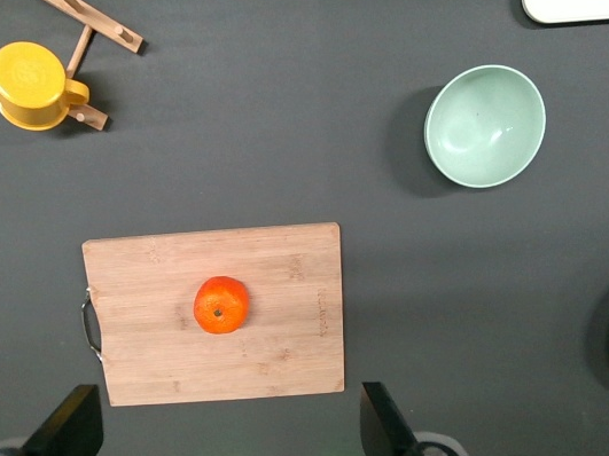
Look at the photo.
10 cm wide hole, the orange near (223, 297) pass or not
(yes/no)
Yes.
